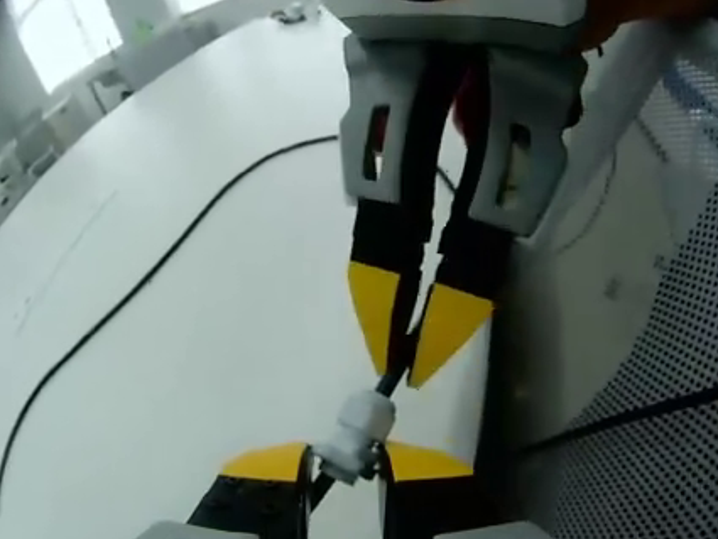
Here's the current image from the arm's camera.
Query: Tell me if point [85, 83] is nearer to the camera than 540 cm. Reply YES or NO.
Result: YES.
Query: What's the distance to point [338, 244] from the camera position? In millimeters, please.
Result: 317 mm.
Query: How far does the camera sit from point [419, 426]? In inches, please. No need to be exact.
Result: 8 in.
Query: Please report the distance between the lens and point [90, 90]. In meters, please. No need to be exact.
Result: 2.33 m.
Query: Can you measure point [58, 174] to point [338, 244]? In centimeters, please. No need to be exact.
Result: 92 cm.
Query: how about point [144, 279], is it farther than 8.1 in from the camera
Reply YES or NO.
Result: YES.
